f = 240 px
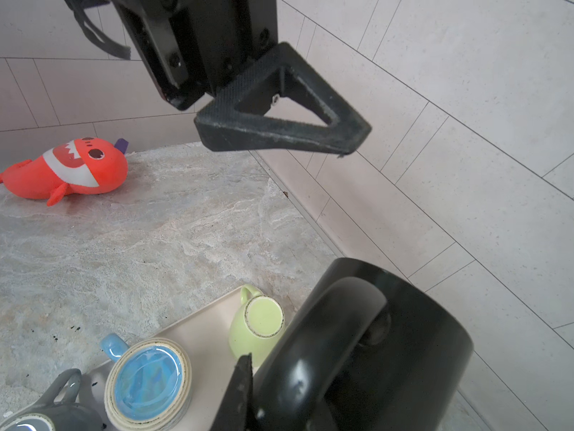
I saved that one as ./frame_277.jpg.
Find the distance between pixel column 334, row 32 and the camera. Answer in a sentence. That's 0.477 metres.
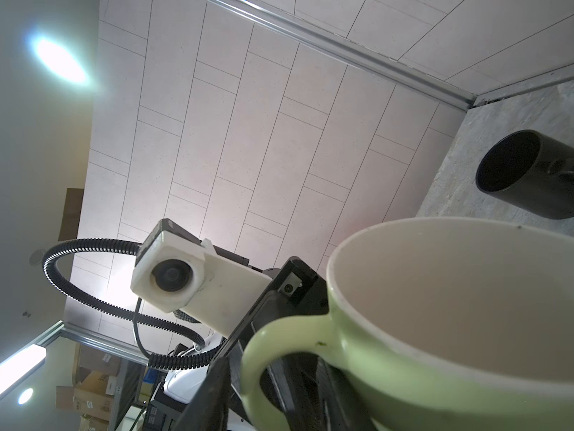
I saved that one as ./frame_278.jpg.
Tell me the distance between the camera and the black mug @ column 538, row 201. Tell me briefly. Depth: 0.328 metres.
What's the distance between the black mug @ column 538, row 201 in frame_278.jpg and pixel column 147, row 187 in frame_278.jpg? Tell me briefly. Roughly 0.857 metres.
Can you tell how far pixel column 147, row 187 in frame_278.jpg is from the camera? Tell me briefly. About 0.728 metres.
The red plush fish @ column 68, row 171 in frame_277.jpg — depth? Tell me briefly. Close to 0.423 metres.
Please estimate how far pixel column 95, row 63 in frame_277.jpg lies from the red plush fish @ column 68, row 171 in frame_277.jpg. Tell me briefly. About 0.237 metres, straight-line.
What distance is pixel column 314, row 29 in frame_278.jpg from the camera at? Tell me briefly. Somewhere near 0.619 metres.
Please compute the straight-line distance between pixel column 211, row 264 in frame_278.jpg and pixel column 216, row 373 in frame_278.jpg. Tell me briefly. Estimated: 0.092 metres.
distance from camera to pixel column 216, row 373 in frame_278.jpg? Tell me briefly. Estimated at 0.079 metres.
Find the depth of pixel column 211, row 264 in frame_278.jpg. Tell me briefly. Depth: 0.165 metres.
